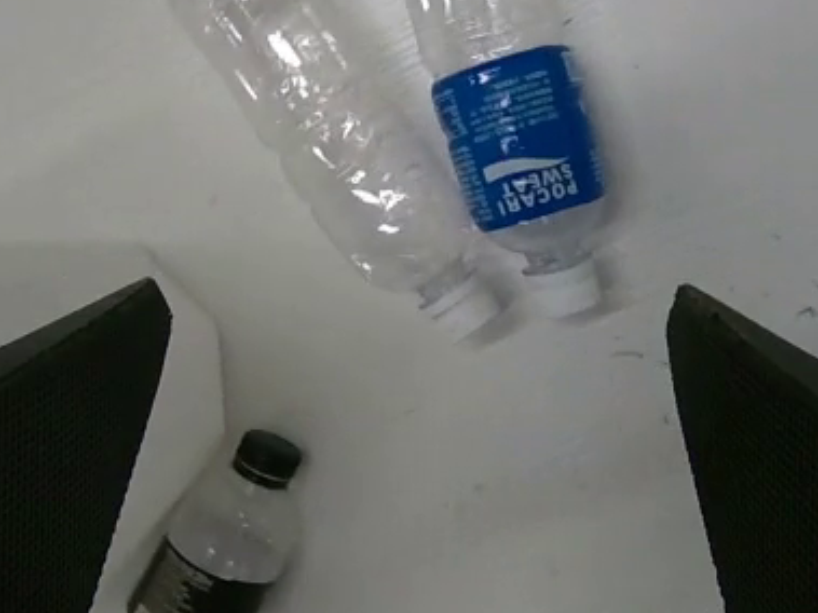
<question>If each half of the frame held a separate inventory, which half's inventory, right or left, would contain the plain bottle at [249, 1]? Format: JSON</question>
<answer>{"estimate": "left"}</answer>
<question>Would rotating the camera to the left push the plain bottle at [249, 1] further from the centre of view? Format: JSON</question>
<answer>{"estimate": "no"}</answer>
